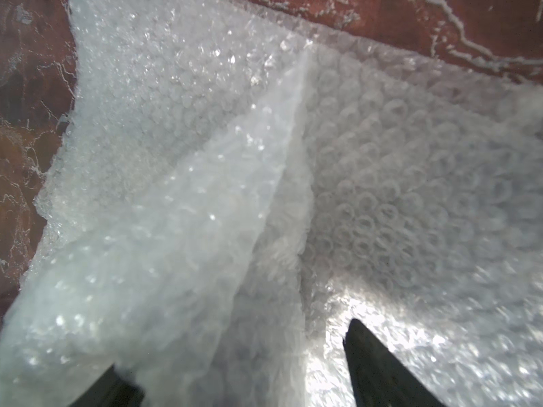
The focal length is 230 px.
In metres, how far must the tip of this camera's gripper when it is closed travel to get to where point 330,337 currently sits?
0.061

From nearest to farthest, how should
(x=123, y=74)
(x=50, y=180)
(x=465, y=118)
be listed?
(x=465, y=118) → (x=123, y=74) → (x=50, y=180)

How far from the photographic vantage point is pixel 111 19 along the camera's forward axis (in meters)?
0.162

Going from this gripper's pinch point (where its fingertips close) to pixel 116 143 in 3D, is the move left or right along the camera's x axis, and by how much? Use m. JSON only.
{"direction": "left", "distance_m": 0.119}

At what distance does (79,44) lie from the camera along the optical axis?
184mm

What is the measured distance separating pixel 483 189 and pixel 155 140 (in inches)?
7.15

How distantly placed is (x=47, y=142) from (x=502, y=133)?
0.346 m

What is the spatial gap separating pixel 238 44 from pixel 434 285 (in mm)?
154

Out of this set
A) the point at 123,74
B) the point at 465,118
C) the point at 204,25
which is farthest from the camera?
the point at 123,74

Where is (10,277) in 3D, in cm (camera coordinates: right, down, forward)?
(-33.8, 9.0, 27.4)

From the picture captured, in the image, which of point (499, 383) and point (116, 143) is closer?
point (499, 383)

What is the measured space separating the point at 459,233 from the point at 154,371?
138mm

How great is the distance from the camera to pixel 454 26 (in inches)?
4.08

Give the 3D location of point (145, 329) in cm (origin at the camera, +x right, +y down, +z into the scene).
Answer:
(-5.7, 5.2, 9.9)

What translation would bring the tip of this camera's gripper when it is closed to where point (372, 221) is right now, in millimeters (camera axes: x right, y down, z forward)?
(58, -41, 26)

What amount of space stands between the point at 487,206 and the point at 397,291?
52mm

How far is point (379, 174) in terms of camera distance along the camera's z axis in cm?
11.8

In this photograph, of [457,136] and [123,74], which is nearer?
[457,136]

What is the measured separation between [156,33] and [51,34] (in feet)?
0.497

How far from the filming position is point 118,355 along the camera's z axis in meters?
0.098

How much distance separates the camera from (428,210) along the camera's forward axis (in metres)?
0.113

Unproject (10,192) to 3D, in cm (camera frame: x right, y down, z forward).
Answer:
(-31.7, -1.2, 25.4)

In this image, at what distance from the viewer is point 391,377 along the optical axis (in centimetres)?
6.9

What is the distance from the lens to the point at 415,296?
4.69 inches

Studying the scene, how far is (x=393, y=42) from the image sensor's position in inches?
4.37

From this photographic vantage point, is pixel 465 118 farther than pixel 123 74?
No

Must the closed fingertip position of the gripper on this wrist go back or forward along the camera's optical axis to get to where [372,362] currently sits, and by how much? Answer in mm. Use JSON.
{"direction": "back", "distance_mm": 18}
